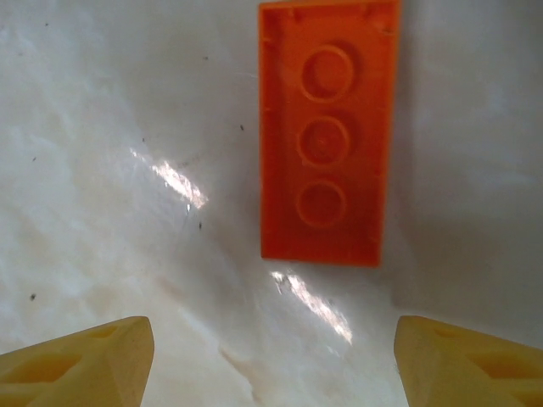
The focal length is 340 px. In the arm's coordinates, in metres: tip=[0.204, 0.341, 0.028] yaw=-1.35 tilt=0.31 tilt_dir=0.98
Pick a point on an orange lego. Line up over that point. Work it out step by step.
Orange lego: pixel (328, 51)
Where the gripper would land: (284, 302)
Gap right in the image ≈ 0.012 m
Gap up in the image ≈ 0.073 m
Image right, in the arm's axes = (cos(yaw), sin(yaw)) = (cos(-1.35), sin(-1.35)) = (0.219, -0.976)
Image up, in the arm's axes = (-sin(yaw), cos(yaw)) = (0.976, 0.219)
Move = gap right × image right + gap up × image up = 0.012 × (0.219, -0.976) + 0.073 × (0.976, 0.219) = (0.074, 0.004) m
New position = tip + move = (0.204, 0.341) + (0.074, 0.004) = (0.278, 0.345) m
Length of the move = √(0.074² + 0.004²) = 0.074 m
Lined up to begin with (within 0.02 m)? 0.074 ≥ 0.02, so no
